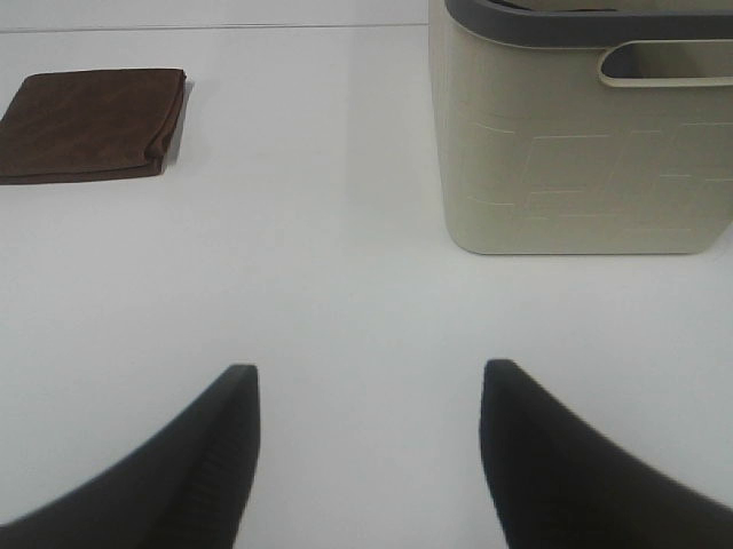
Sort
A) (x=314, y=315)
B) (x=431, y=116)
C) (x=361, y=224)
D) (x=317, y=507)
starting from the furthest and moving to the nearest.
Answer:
1. (x=431, y=116)
2. (x=361, y=224)
3. (x=314, y=315)
4. (x=317, y=507)

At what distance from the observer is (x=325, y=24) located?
2.300ft

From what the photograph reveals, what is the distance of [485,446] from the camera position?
0.118m

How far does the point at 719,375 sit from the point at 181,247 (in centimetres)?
40.5

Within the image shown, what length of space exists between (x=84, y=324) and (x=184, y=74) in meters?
0.308

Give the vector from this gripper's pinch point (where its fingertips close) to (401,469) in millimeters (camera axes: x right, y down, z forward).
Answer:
(21, 99, 228)

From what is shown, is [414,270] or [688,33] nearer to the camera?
[688,33]

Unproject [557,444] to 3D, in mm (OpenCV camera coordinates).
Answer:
(28, 28, 85)

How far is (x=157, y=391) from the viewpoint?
384mm

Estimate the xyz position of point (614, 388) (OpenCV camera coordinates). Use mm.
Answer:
(163, 88, 381)

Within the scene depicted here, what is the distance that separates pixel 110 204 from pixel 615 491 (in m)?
0.505

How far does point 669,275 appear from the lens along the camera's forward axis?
1.445 ft

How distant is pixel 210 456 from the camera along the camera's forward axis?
85mm

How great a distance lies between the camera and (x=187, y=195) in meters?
0.511

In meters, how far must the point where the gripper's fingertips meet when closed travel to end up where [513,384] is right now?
0.032

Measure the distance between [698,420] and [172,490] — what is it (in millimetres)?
383

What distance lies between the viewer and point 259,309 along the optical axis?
42.6cm

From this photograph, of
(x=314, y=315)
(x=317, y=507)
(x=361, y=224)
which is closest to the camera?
(x=317, y=507)

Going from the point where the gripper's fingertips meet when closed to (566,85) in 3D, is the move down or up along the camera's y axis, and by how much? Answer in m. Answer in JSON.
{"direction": "up", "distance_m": 0.126}

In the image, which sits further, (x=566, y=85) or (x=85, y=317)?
(x=85, y=317)

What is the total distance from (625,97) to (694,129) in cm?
5.3

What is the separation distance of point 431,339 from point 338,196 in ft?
0.542

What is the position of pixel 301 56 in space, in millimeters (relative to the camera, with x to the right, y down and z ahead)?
(-74, -226, 654)

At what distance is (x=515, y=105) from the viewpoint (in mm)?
339

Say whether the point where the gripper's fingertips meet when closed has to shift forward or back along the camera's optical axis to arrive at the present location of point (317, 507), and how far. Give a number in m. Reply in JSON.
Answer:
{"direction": "forward", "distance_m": 0.215}

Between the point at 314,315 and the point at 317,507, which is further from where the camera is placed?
the point at 314,315

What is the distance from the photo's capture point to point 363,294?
434mm
